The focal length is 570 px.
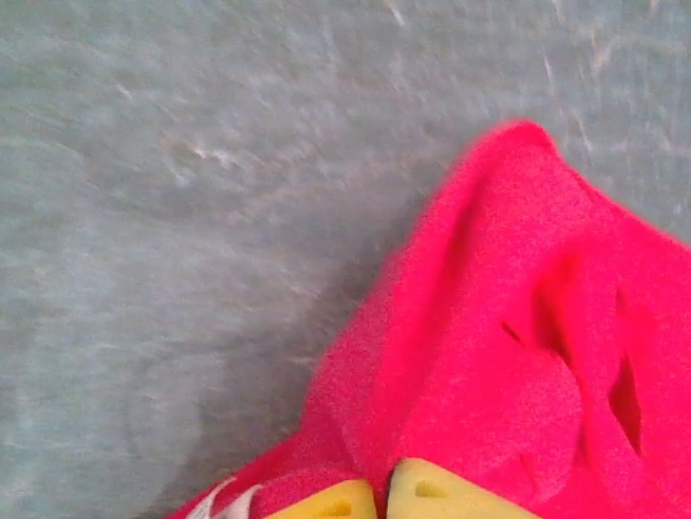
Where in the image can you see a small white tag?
(204, 513)

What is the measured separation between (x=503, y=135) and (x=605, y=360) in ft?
0.470

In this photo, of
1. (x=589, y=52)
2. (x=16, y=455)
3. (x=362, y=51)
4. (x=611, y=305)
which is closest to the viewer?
(x=16, y=455)

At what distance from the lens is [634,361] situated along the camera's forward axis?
1.036 feet

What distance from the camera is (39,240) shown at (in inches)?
11.47

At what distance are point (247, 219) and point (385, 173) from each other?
0.083 m

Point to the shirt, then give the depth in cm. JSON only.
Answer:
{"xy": [612, 371], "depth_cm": 31.0}

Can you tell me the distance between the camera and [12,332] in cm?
28.3

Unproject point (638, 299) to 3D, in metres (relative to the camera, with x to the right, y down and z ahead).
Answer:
(0.174, 0.024, 0.325)

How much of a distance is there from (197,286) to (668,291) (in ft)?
0.898

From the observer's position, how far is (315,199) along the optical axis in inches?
12.52

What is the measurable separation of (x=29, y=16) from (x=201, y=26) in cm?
8.7

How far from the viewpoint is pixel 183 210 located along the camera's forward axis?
1.002ft

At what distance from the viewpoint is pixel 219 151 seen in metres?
0.313

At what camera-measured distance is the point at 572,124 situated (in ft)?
1.158

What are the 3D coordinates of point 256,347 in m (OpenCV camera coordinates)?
(-0.047, 0.047, 0.300)

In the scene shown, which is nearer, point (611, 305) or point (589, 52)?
point (611, 305)

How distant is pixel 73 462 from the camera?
27.8cm

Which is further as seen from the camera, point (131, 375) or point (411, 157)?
point (411, 157)
